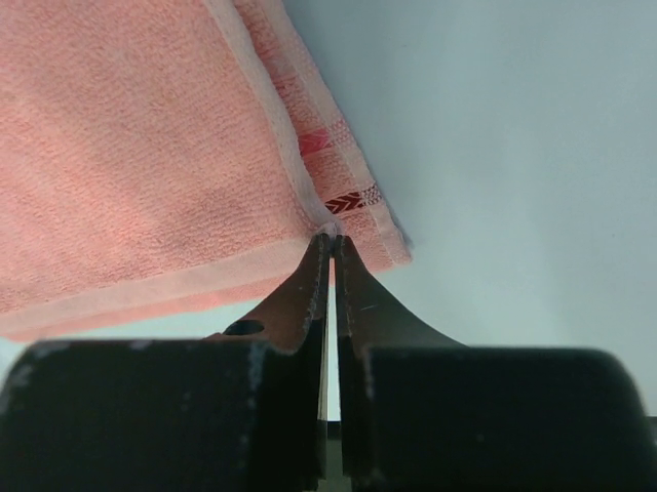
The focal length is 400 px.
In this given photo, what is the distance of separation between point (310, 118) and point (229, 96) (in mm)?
37

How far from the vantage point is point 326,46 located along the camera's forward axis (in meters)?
0.142

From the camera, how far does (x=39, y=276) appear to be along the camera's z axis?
240 mm

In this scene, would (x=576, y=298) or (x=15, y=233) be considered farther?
(x=15, y=233)

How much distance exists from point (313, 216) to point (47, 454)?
14.8 cm

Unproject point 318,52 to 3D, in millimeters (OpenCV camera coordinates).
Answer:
(-6, -73, 144)

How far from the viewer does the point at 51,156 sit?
7.77 inches

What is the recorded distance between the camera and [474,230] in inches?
6.58

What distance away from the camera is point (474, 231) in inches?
6.59

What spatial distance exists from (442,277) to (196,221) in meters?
0.126

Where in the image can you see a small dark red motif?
[350,202]

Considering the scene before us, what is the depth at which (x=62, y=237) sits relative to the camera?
22.5 centimetres

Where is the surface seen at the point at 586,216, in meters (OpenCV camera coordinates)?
(0.098, -0.014, 0.154)

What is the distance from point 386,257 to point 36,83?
0.177m

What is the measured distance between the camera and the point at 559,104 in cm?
13.6

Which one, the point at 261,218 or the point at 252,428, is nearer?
the point at 252,428

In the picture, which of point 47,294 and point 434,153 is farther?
point 47,294

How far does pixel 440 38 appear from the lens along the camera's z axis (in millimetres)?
133
